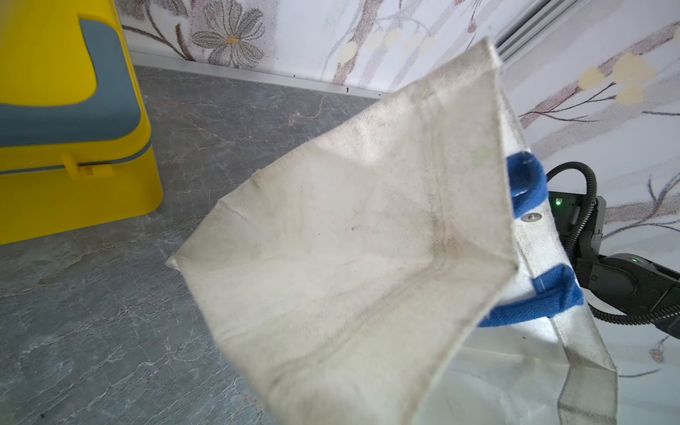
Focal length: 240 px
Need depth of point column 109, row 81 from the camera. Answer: 150 mm.
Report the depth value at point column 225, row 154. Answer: 305 mm.
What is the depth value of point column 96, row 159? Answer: 157 mm.
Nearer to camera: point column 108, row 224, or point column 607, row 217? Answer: Point column 108, row 224.
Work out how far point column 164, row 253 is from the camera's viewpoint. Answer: 248 mm.
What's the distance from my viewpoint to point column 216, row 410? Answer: 242 mm.
